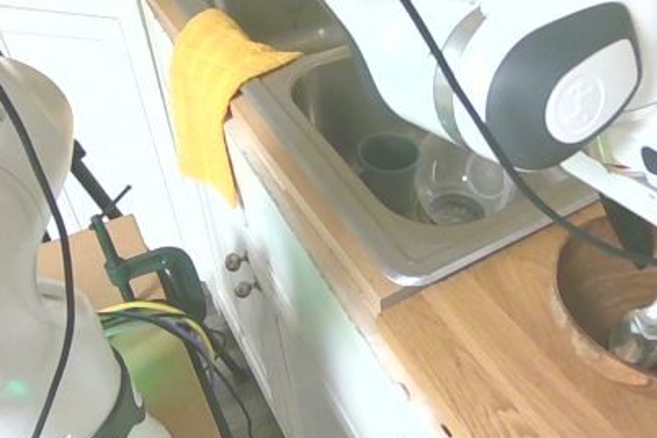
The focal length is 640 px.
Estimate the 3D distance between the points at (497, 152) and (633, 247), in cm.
28.1
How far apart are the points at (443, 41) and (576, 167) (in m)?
0.235
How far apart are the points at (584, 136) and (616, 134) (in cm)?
7.6
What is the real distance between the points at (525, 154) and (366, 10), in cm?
13.7
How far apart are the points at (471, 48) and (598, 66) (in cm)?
6.9
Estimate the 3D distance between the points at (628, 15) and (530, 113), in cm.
8.1
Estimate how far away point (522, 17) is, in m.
0.343
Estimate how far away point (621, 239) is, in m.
0.569
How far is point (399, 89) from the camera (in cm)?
41.0
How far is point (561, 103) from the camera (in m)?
0.339
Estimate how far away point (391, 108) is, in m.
0.439
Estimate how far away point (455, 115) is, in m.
0.366
